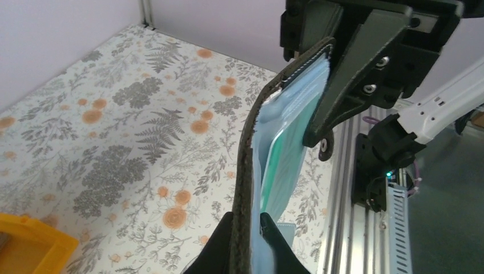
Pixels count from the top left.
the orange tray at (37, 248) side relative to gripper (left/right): left
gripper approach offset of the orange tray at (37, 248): 192 mm
